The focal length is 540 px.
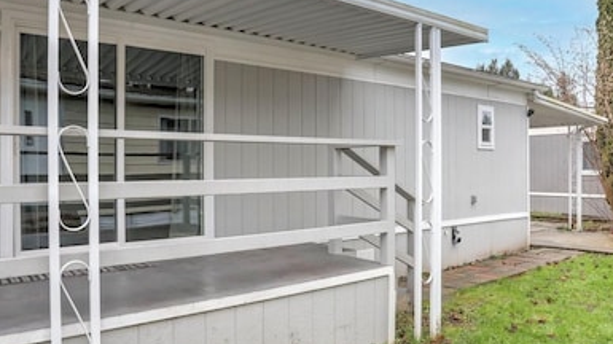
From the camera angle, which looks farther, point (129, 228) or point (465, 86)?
point (465, 86)

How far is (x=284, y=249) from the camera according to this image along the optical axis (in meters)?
5.10

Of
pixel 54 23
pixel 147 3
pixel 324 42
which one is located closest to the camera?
pixel 54 23

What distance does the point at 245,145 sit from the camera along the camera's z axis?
17.4ft

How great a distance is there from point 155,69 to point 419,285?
2908 mm

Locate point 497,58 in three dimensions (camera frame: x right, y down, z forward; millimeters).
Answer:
(11591, -6919, 32448)

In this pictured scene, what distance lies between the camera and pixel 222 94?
201 inches

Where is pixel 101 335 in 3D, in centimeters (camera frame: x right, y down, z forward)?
(-106, 84, 277)

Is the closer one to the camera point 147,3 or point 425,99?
point 147,3

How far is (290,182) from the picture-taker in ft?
12.0

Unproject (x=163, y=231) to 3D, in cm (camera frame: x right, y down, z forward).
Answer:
(-127, 53, 473)

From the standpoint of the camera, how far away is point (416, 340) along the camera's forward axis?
4257 millimetres

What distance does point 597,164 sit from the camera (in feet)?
38.0

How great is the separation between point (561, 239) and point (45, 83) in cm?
901

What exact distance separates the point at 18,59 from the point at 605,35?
1229cm

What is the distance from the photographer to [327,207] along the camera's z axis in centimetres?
597

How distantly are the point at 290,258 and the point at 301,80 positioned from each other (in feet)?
6.87

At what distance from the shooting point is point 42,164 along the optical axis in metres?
4.12

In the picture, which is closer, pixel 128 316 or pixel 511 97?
pixel 128 316

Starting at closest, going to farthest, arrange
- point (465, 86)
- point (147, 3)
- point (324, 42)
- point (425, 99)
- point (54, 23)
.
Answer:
1. point (54, 23)
2. point (147, 3)
3. point (324, 42)
4. point (425, 99)
5. point (465, 86)

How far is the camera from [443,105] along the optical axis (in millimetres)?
7351

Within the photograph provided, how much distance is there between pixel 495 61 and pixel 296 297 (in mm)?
32598

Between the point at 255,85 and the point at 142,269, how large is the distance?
7.15ft
